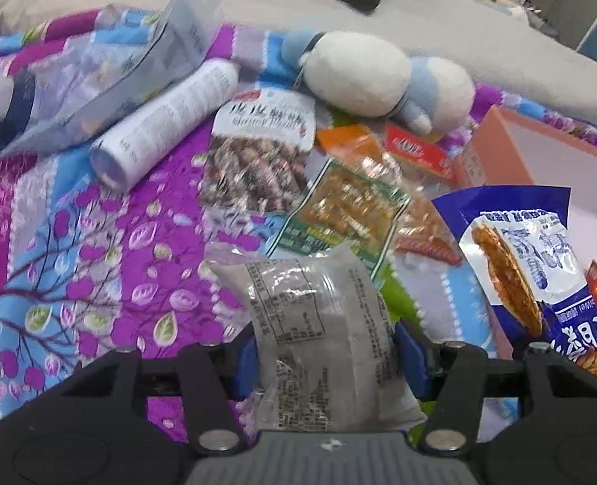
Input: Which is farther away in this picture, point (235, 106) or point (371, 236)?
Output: Point (235, 106)
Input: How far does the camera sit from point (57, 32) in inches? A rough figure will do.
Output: 16 inches
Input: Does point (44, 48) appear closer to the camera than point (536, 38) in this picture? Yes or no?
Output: Yes
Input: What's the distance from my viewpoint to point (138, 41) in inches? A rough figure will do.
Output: 16 inches
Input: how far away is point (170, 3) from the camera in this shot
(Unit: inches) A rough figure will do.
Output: 12 inches
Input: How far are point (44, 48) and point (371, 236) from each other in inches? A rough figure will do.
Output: 19 inches
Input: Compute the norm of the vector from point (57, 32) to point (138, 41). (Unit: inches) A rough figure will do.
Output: 6 inches
